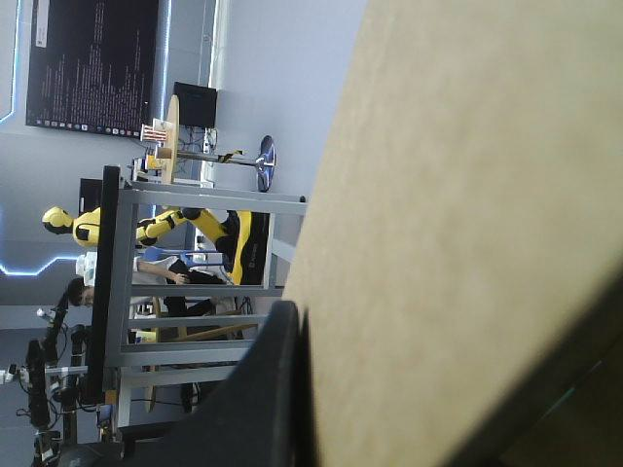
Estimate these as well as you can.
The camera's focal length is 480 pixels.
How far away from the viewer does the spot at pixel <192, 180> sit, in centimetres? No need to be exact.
557 cm
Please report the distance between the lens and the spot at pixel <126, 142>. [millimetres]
5178 mm
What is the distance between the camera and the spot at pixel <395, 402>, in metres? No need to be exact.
0.06 m
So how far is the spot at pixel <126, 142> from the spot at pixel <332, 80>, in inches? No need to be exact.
124 in
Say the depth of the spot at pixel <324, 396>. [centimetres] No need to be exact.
8 cm
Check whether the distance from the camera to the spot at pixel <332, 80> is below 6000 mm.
yes
